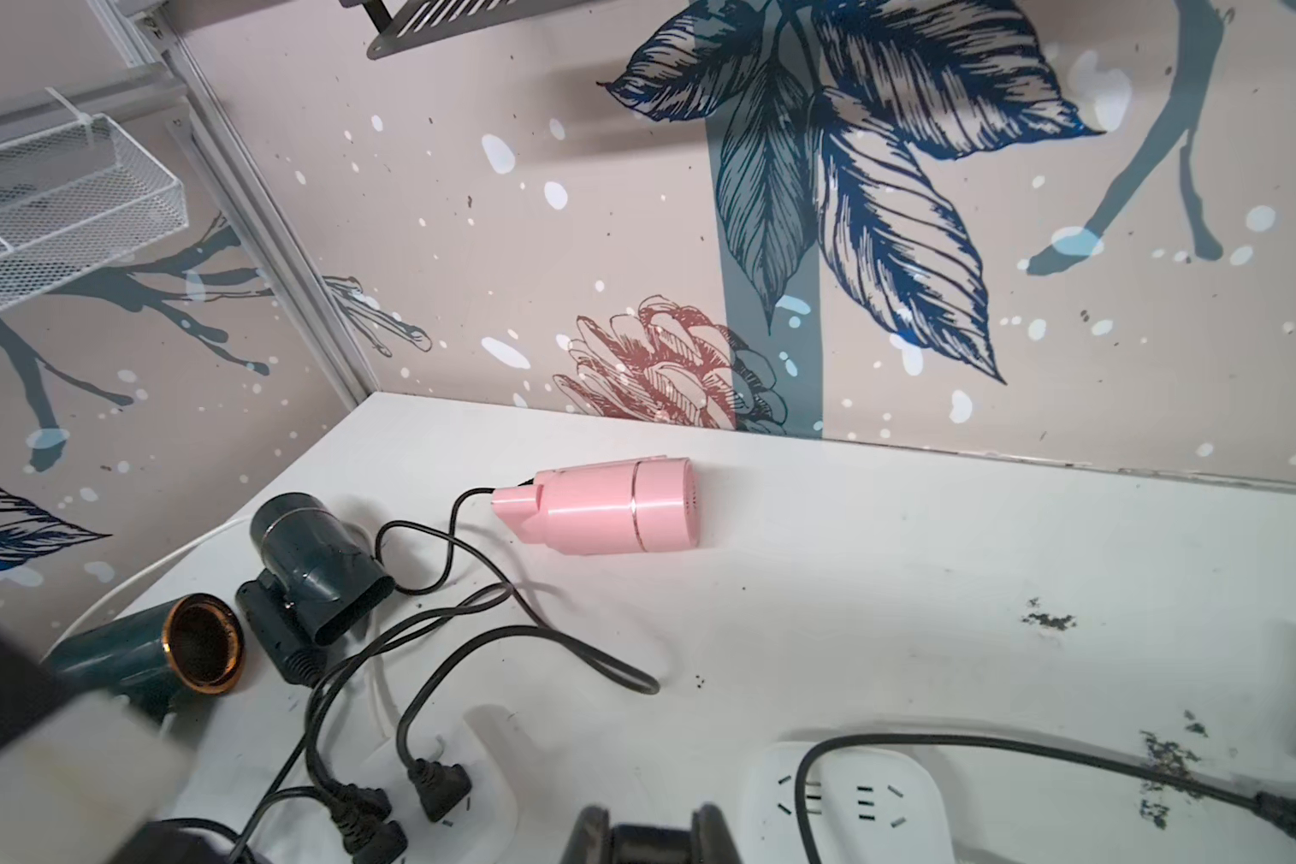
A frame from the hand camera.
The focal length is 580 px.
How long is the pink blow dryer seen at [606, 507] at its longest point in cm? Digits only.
16
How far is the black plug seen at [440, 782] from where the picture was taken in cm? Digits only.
32
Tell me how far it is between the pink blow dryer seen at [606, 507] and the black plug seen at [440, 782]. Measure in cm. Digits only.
20
